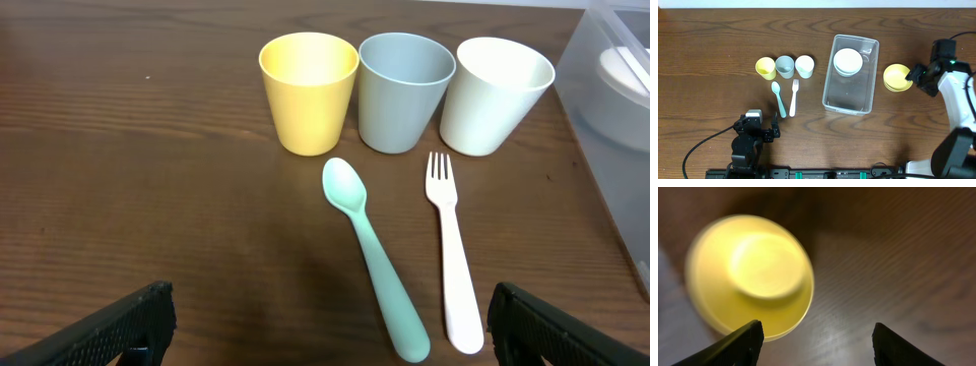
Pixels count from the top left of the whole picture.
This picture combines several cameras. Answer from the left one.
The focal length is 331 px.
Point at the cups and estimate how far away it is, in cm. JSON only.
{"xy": [407, 92], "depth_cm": 24.1}
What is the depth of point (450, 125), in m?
0.295
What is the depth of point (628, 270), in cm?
24.0
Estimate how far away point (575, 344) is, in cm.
6.1
